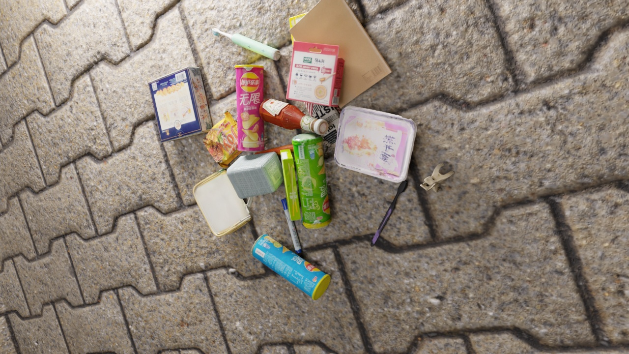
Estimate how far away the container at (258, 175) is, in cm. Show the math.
Opposite edges: (228, 179), (281, 168)
True size parallel to the image plane ≈ 13.6 cm
Size in pixels = √((281 - 228)² + (179 - 168)²) = 54 px
Focal length ≈ 450 px
Depth = focal length × true size / size in pixels = 450 × 13.6 / 54 = 113.3 cm
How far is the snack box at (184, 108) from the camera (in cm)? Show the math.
Opposite edges: (173, 72), (187, 136)
True size parallel to the image plane ≈ 18.8 cm
Size in pixels = √((187 - 173)² + (136 - 72)²) = 66 px
Depth = focal length × true size / size in pixels = 450 × 18.8 / 66 = 128.2 cm
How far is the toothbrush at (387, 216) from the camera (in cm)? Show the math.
Opposite edges: (407, 180), (370, 245)
True size parallel to the image plane ≈ 16.8 cm
Size in pixels = √((407 - 370)² + (245 - 180)²) = 75 px
Depth = focal length × true size / size in pixels = 450 × 16.8 / 75 = 100.8 cm
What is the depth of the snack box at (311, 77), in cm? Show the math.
Opposite edges: (321, 44), (313, 103)
True size parallel to the image plane ≈ 13.1 cm
Size in pixels = √((321 - 313)² + (103 - 44)²) = 60 px
Depth = focal length × true size / size in pixels = 450 × 13.1 / 60 = 98.2 cm
